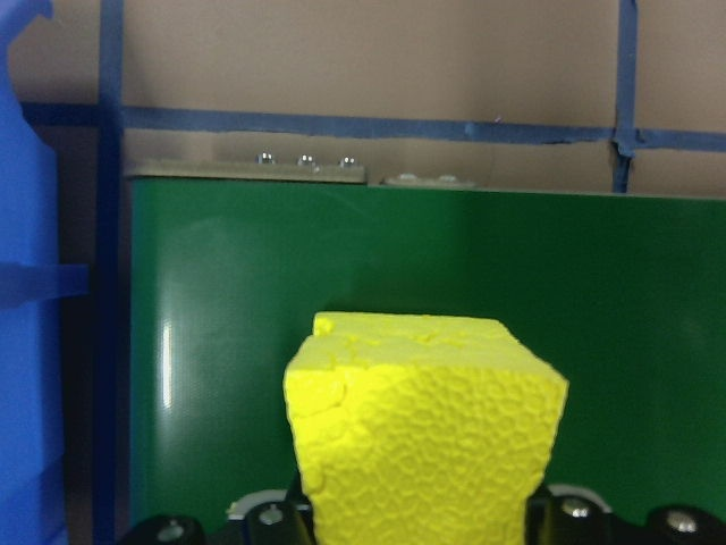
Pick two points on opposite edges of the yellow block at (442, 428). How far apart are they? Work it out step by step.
Physical span ≈ 5.7 cm
Edges: (292, 428), (556, 428)
Span in the image = 556 − 292 = 264 px
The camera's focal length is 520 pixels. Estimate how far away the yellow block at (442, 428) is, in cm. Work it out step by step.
Distance = focal length × physical span ÷ span in the image = 520 × 5.7 ÷ 264 = 11.2 cm
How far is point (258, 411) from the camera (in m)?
0.17
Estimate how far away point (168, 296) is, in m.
0.17
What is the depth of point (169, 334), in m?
0.17
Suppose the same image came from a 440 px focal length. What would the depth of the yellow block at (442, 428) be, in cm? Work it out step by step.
Distance = focal length × physical span ÷ span in the image = 440 × 5.7 ÷ 264 = 9.5 cm
